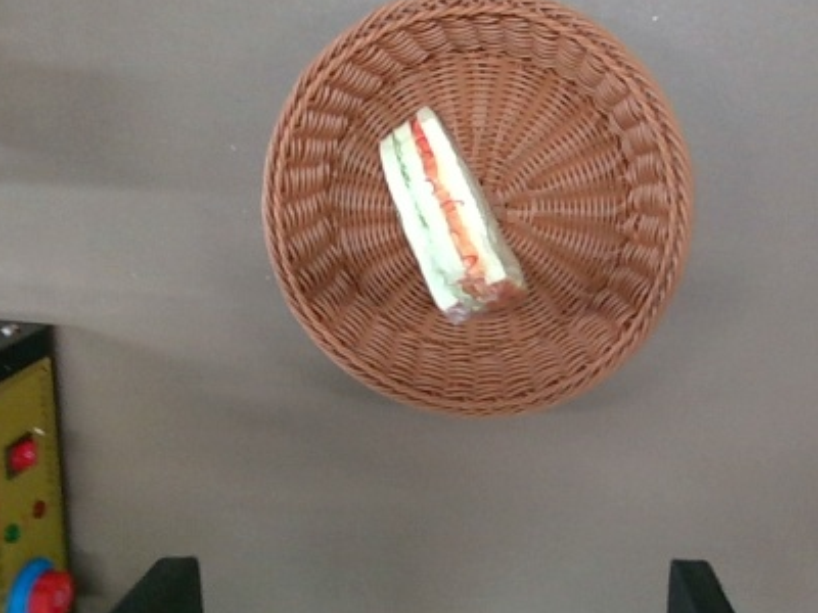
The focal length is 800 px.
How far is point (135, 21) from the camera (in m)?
0.563
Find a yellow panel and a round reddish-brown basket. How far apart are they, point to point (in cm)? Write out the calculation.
Yellow panel: at (15, 513), depth ≈ 58.8 cm
Round reddish-brown basket: at (587, 164), depth ≈ 57.4 cm
Difference in the image plane ≈ 49.7 cm
Depth difference = 58.8 - 57.4 = 1.4 cm
Straight-line distance = sqrt(difference in the image plane^2 + depth difference^2) = sqrt(49.7^2 + 1.4^2) = 49.7 cm
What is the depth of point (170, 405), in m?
0.641
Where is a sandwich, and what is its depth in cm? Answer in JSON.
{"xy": [448, 215], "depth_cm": 50.0}
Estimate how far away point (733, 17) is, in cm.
55.6
